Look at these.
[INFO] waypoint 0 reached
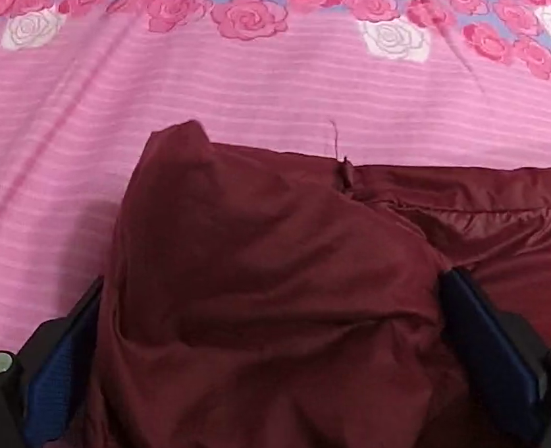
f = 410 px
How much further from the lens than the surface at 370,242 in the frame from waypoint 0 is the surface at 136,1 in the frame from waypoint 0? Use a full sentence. The depth of the surface at 136,1 in the frame from waypoint 0 minus the depth of the surface at 370,242 in the frame from waypoint 0 comes out to 68 millimeters.
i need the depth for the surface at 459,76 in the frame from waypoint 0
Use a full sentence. Measured from the camera, the surface at 459,76 in the frame from waypoint 0 is 168 millimeters away.
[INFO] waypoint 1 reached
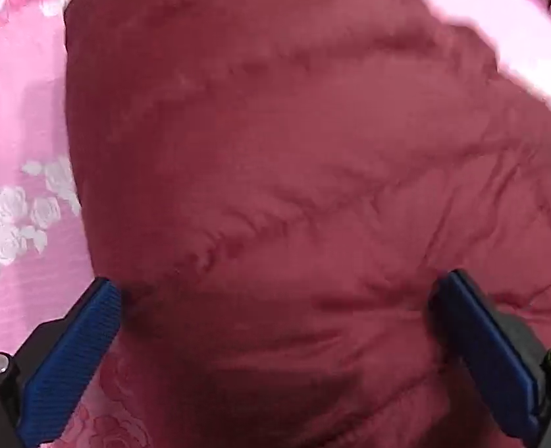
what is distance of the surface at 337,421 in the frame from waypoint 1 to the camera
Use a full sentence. The distance from the camera to the surface at 337,421 in the frame from waypoint 1 is 90 millimeters.
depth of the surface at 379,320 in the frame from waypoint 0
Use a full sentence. The camera is separated from the surface at 379,320 in the frame from waypoint 0 by 106 millimeters.
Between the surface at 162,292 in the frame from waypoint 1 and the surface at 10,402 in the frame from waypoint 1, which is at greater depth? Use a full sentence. Ranking the surface at 162,292 in the frame from waypoint 1 and the surface at 10,402 in the frame from waypoint 1 by depth, the farther comes out as the surface at 162,292 in the frame from waypoint 1.
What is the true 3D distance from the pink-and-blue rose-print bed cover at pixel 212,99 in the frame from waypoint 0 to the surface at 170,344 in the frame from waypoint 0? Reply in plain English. Straight-line distance, the pink-and-blue rose-print bed cover at pixel 212,99 in the frame from waypoint 0 to the surface at 170,344 in the frame from waypoint 0: 96 millimeters.
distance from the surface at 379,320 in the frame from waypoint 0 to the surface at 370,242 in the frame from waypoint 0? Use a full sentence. Going straight from the surface at 379,320 in the frame from waypoint 0 to the surface at 370,242 in the frame from waypoint 0 covers 21 millimeters.
